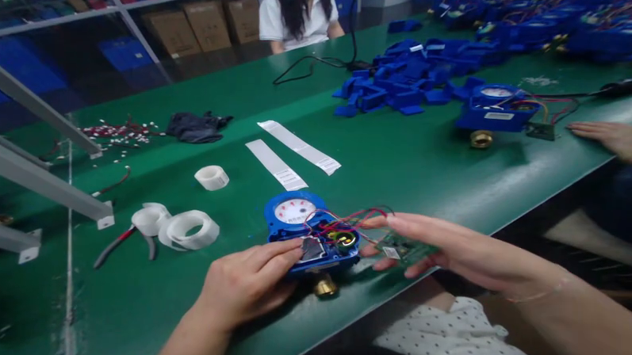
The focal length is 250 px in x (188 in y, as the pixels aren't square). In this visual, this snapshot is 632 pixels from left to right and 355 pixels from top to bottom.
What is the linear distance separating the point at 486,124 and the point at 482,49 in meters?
0.535

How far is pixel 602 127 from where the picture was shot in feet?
1.849

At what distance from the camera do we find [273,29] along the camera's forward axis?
1261 millimetres

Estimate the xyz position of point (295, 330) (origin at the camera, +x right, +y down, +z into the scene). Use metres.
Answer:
(-0.027, 0.249, 0.292)

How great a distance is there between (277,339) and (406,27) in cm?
156.2

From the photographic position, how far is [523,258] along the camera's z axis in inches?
8.89

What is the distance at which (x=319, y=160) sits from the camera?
0.536m

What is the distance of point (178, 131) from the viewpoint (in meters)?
0.623

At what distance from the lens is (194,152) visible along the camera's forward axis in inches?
24.09

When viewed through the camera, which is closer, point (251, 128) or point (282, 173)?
point (282, 173)

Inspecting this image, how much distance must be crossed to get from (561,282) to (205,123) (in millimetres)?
727

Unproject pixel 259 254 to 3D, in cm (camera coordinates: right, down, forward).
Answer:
(-6.4, 11.2, 26.2)

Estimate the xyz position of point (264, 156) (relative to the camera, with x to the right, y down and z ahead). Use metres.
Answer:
(-0.124, -0.064, 0.565)

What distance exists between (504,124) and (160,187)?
731 mm

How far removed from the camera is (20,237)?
17.12 inches

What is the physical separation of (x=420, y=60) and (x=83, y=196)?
38.81 inches

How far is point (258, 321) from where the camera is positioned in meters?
0.283

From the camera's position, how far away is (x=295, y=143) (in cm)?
59.6

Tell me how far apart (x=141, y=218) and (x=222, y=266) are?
0.249m
